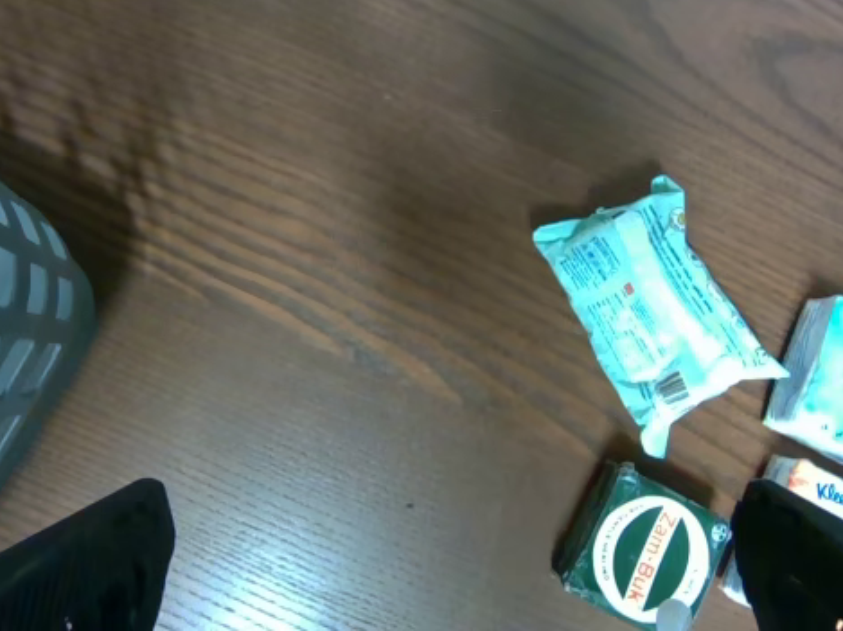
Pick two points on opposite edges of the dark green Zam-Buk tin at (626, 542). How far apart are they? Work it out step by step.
Actual size ≈ 6.5 cm
Opposite edges: (577, 516), (707, 585)
Size in the image = sqrt((707 - 577)^2 + (585 - 516)^2) = 147 px
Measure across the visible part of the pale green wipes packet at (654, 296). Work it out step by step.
Actual size ≈ 10.0 cm
Opposite edges: (608, 210), (709, 399)
Size in the image = sqrt((709 - 608)^2 + (399 - 210)^2) = 214 px
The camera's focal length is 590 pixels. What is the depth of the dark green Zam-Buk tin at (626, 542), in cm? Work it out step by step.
Distance from the camera = focal length * actual size / size in the image = 590 * 6.5 / 147 = 26.1 cm
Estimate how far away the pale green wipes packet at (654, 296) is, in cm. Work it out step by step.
Distance from the camera = focal length * actual size / size in the image = 590 * 10.0 / 214 = 27.6 cm
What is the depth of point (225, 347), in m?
0.287
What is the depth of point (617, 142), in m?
0.322
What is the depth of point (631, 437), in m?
0.300
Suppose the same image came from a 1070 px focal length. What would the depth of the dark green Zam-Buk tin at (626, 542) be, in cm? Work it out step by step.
Distance from the camera = focal length * actual size / size in the image = 1070 * 6.5 / 147 = 47.3 cm
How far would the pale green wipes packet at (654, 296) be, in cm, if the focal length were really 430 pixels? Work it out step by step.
Distance from the camera = focal length * actual size / size in the image = 430 * 10.0 / 214 = 20.1 cm
